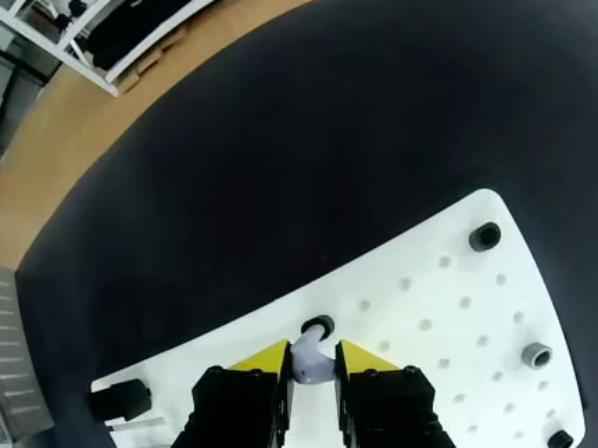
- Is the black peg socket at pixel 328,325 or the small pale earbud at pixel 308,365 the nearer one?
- The small pale earbud.
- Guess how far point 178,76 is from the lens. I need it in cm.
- Approximately 132.2 centimeters.
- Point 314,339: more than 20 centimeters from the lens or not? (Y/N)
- N.
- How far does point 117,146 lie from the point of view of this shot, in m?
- Approximately 0.207 meters.
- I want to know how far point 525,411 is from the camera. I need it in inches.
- Approximately 3.4 inches.
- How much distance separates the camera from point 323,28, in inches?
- Approximately 6.6 inches.
